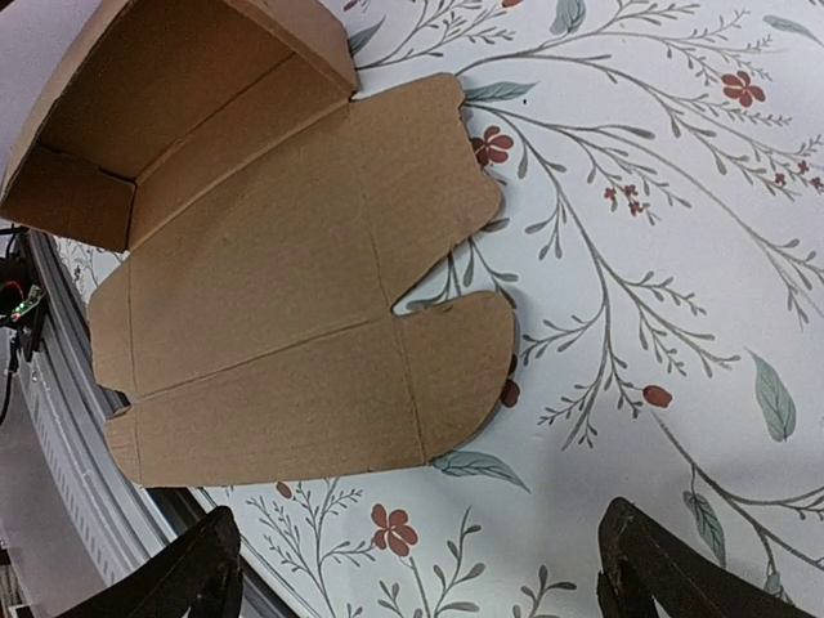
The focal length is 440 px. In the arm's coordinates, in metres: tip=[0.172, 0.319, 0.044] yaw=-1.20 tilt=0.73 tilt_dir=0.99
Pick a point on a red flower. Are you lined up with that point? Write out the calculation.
Red flower: pixel (395, 533)
Spot straight below the gripper: (472, 493)
Offset right in the image ≈ -0.027 m
Offset up in the image ≈ -0.018 m
Image right, in the arm's axes = (cos(yaw), sin(yaw)) = (cos(-1.20), sin(-1.20)) = (0.362, -0.932)
Image up, in the arm's axes = (-sin(yaw), cos(yaw)) = (0.932, 0.362)
Move = offset right * image right + offset up * image up = -0.027 * (0.362, -0.932) + (-0.018) * (0.932, 0.362) = (-0.027, 0.019) m
New position = tip + move = (0.172, 0.319) + (-0.027, 0.019) = (0.145, 0.338) m
Length of the move = sqrt((-0.027)^2 + 0.019^2) = 0.033 m
Lined up (within 0.02 m)? 0.033 >= 0.02, so no
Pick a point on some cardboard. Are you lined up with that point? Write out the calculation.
Cardboard: pixel (278, 209)
Spot straight below the gripper: (472, 493)
Offset right in the image ≈ -0.079 m
Offset up in the image ≈ 0.104 m
Image right, in the arm's axes = (cos(yaw), sin(yaw)) = (cos(-1.20), sin(-1.20)) = (0.362, -0.932)
Image up, in the arm's axes = (-sin(yaw), cos(yaw)) = (0.932, 0.362)
Move = offset right * image right + offset up * image up = -0.079 * (0.362, -0.932) + 0.104 * (0.932, 0.362) = (0.068, 0.111) m
New position = tip + move = (0.172, 0.319) + (0.068, 0.111) = (0.240, 0.430) m
Length of the move = sqrt(0.068^2 + 0.111^2) = 0.130 m
Lined up (within 0.02 m)? 0.130 >= 0.02, so no
